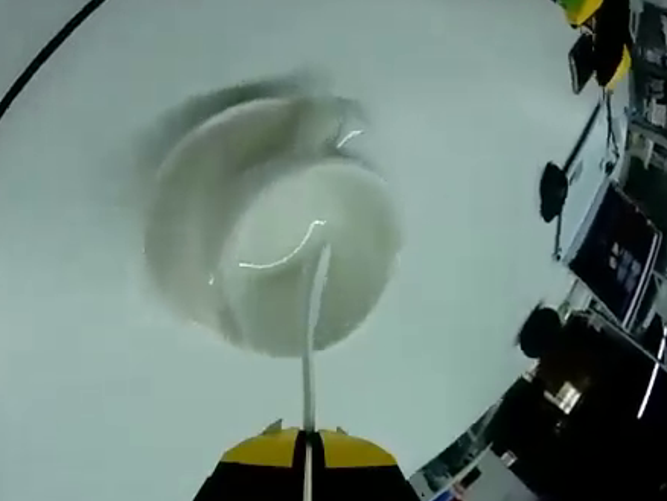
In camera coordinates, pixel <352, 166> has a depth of one hundred thirty millimetres.
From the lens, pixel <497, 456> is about four thousand one hundred twenty-one millimetres away.
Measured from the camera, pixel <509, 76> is two hundred seventy-seven millimetres away.
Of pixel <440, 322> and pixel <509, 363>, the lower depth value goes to pixel <440, 322>.
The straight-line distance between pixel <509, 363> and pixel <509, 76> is seven hundred seventy-four millimetres.
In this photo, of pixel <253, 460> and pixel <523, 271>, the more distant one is pixel <523, 271>.
